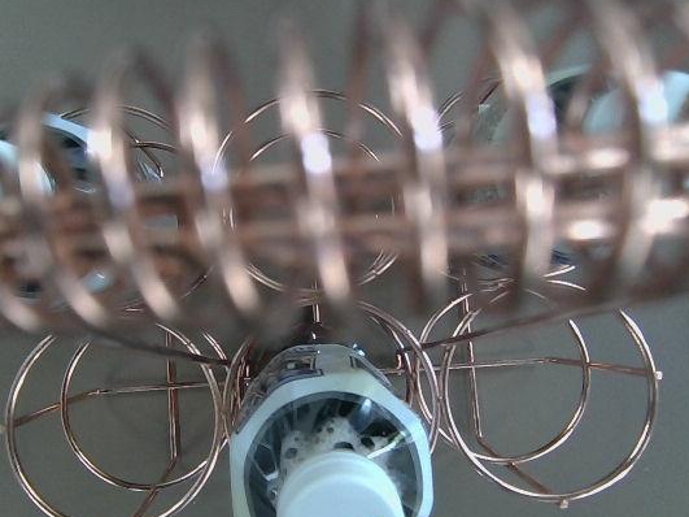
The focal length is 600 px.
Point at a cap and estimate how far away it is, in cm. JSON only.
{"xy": [343, 516], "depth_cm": 13.7}
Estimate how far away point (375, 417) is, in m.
0.173
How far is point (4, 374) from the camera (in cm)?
35.8
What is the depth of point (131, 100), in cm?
37.0
